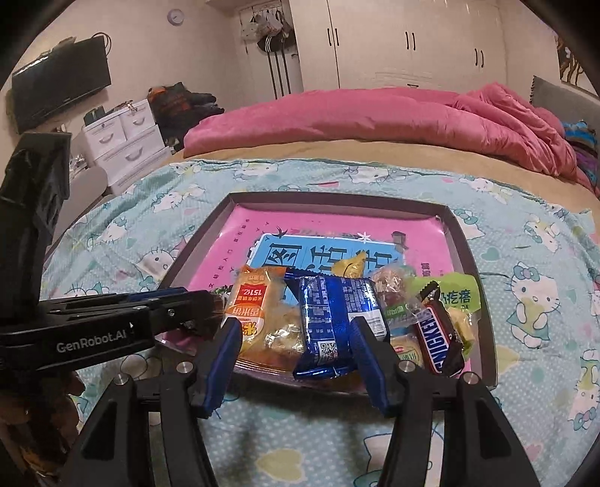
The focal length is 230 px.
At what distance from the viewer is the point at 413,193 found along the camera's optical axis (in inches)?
12.66

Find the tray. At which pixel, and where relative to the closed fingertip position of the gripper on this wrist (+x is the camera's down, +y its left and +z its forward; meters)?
(461, 240), offset (-0.060, -0.180, 0.078)

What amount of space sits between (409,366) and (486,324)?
0.434 feet

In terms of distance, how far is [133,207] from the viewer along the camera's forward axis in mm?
403

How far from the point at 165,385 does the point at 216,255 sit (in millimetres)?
216

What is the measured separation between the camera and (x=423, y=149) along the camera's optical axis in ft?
1.489

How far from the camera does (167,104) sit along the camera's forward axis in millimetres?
1295

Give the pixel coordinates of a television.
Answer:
(60,82)

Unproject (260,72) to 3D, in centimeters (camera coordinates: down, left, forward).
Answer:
(-265.8, 51.9, 237.3)

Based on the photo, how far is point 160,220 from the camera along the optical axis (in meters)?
0.344

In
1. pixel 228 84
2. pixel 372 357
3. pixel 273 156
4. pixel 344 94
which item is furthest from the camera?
pixel 228 84

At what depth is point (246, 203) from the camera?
1.037 feet

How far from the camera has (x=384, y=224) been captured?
271 millimetres

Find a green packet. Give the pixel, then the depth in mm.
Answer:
(456, 296), 167 mm

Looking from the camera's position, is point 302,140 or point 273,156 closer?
point 273,156

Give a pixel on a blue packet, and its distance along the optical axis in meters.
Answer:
(336,318), 0.131 meters

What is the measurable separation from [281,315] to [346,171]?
31.4 centimetres

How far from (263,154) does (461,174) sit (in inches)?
17.10

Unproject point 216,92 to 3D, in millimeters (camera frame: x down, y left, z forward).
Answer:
(-2016, 962, 2058)

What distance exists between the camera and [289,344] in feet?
0.480
